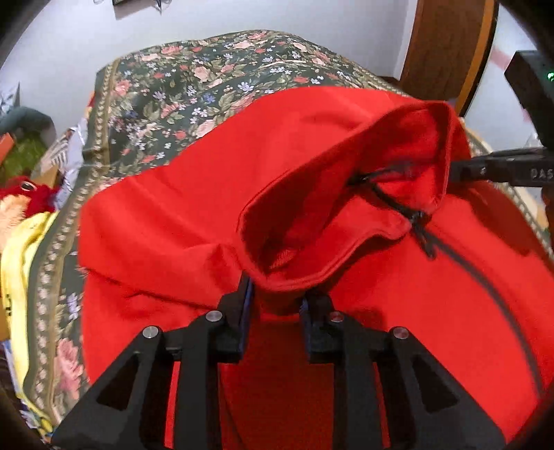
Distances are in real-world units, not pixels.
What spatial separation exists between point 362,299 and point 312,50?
1.912 ft

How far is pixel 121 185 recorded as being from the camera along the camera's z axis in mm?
195

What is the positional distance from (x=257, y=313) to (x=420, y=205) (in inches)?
5.10

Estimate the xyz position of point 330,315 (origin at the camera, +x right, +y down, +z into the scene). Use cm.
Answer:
(2.1, 3.6, 7.7)

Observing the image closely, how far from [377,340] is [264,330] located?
68 millimetres

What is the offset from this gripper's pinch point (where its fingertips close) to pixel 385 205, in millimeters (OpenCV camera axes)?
(76, -47, 5)

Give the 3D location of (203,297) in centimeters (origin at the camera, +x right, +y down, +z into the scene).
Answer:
(-4.9, 4.9, 12.9)

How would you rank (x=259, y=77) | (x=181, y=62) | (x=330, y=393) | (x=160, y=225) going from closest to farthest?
(x=330, y=393) → (x=160, y=225) → (x=259, y=77) → (x=181, y=62)

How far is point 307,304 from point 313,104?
7.02 inches

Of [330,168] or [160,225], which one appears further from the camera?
[160,225]

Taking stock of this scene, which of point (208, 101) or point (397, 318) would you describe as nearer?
point (397, 318)

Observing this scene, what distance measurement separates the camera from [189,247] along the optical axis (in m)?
0.147

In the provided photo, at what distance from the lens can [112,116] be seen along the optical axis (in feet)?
0.943

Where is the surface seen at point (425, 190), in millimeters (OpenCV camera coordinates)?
(108, -24, 127)

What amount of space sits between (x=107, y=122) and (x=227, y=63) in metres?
0.311

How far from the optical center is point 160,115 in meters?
0.351

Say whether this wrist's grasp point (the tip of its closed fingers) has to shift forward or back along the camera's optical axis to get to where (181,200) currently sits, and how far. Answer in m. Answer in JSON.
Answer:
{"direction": "forward", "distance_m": 0.044}

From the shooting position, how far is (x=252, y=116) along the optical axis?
19.7 cm

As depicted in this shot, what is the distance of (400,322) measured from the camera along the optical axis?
0.311 feet

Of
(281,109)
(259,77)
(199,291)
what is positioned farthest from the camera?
(259,77)

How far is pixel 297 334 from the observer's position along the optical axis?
108 mm

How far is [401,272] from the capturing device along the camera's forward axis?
0.369ft

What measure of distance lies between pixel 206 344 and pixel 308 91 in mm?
230

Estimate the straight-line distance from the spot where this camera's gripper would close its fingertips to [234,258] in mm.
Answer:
34

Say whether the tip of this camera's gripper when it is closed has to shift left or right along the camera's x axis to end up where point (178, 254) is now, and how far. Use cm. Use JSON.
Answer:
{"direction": "left", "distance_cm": 7.2}

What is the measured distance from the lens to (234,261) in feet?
0.467

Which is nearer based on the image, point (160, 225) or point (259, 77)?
point (160, 225)
